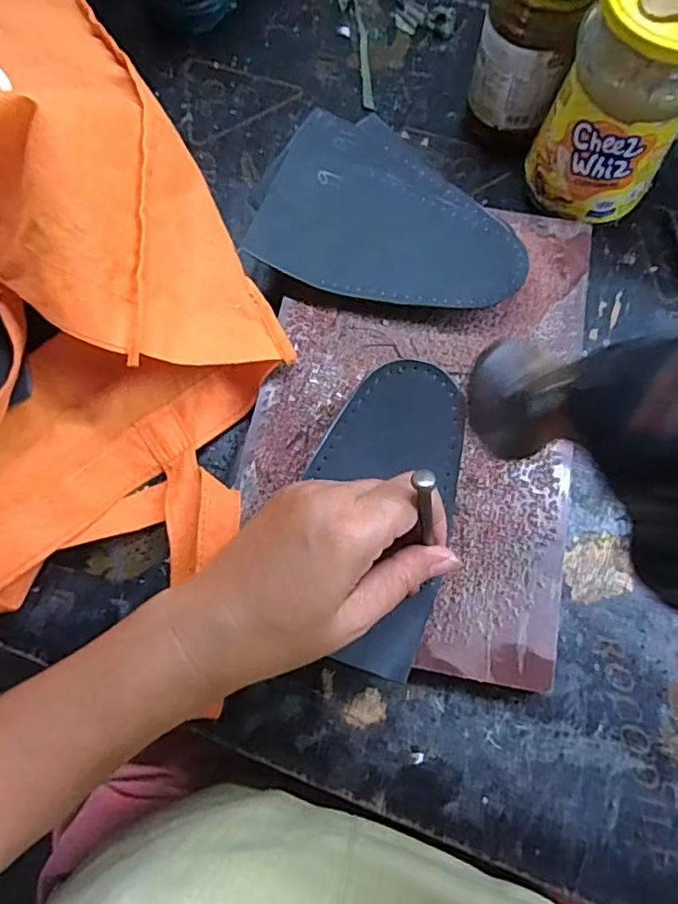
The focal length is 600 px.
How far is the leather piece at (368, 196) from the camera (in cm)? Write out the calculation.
Edge pixels: (274, 165), (520, 288)
Physical span: about 17.0 cm
Apparent span = sqrt((520 - 274)^2 + (288 - 165)^2) = 275 px
Distance from the camera = focal length * physical span / apparent span = 600 * 17.0 / 275 = 37.1 cm
